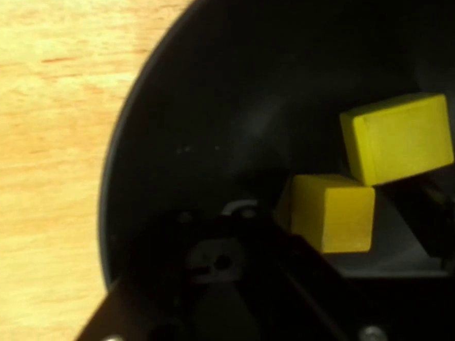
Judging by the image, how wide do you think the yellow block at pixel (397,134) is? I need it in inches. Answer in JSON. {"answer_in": 1.6}
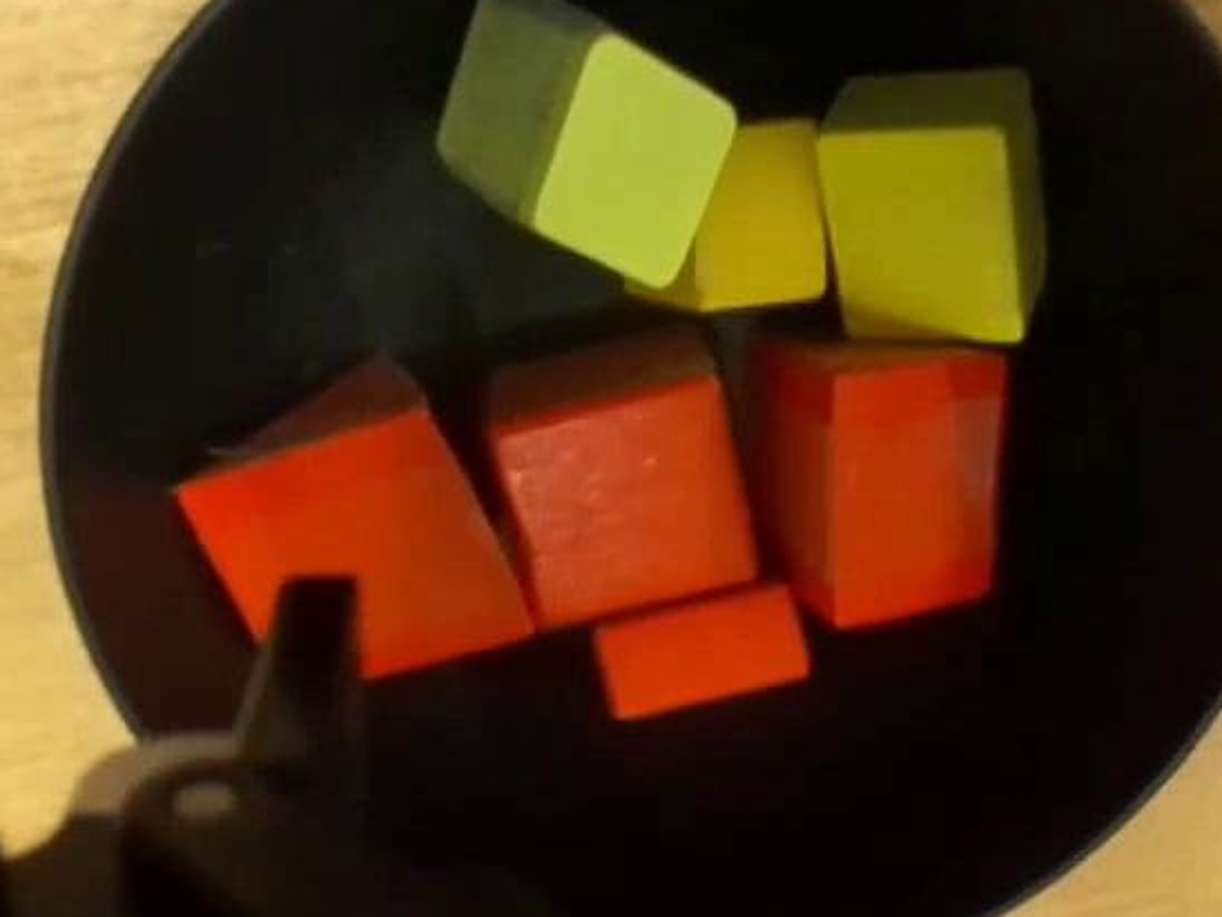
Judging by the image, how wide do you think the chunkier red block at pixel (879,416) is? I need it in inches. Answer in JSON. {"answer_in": 1.5}
